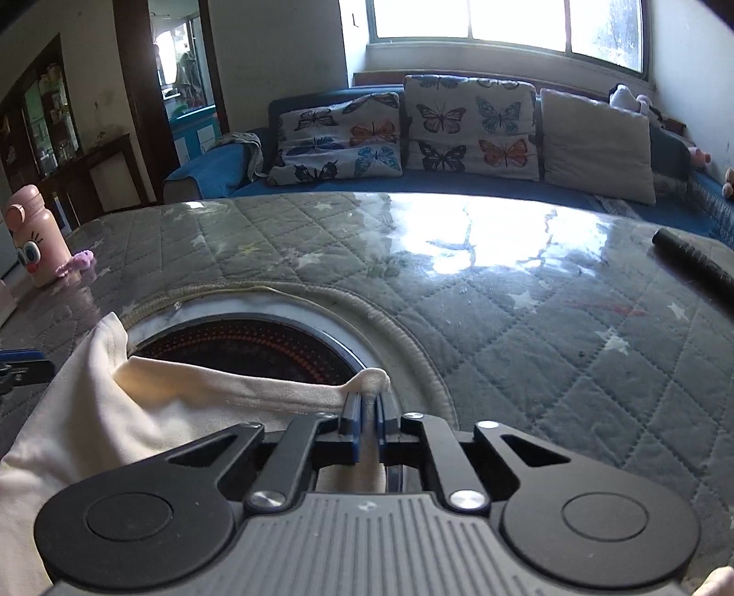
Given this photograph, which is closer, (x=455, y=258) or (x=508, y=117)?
(x=455, y=258)

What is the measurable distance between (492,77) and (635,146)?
3.245 ft

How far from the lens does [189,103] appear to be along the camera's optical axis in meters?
2.94

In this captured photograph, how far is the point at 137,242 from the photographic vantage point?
0.36 m

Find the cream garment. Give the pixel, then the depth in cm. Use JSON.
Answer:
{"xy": [138, 413], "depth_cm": 14.7}

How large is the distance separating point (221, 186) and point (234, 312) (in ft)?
4.25

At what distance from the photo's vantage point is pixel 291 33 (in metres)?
1.31

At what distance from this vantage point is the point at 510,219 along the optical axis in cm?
31.3

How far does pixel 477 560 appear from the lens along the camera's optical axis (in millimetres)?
42

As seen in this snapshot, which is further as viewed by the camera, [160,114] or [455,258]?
[160,114]

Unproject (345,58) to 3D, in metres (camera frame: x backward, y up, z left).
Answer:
(-1.403, 1.356, 0.122)

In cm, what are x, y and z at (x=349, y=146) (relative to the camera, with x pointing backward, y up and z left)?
(-139.7, 77.1, 8.8)

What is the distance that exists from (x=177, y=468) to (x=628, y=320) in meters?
0.27

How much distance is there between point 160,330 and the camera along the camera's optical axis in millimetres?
231

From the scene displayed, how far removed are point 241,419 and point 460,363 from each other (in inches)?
4.81

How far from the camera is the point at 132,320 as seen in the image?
243 millimetres

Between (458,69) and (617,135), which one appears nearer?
(617,135)

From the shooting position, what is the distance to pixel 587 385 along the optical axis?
163 mm
